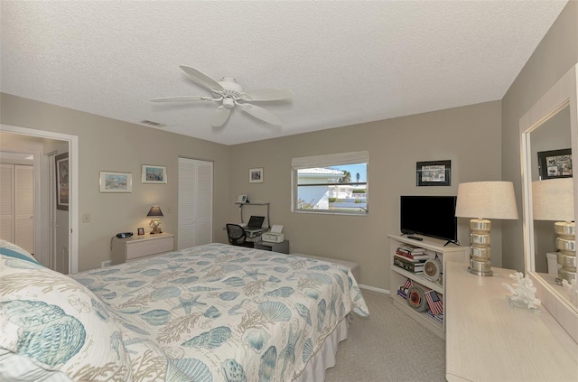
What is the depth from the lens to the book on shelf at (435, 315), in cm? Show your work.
Edge pixels: (426, 310), (443, 318)
True span across the line of sight ~ 20.1 cm
Span in the image = sqrt((443 - 426)**2 + (318 - 310)**2) = 19 px
Focal length ~ 240 px
Distance = focal length * true span / span in the image = 240 * 20.1 / 19 = 253.9 cm
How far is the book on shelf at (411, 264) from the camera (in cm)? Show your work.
Edge pixels: (393, 262), (423, 267)
True span across the line of sight ~ 37.0 cm
Span in the image = sqrt((423 - 393)**2 + (267 - 262)**2) = 30 px
Distance = focal length * true span / span in the image = 240 * 37.0 / 30 = 296.0 cm
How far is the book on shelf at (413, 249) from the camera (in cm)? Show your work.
Edge pixels: (398, 246), (424, 253)
True span across the line of sight ~ 33.1 cm
Span in the image = sqrt((424 - 398)**2 + (253 - 246)**2) = 27 px
Distance = focal length * true span / span in the image = 240 * 33.1 / 27 = 294.2 cm
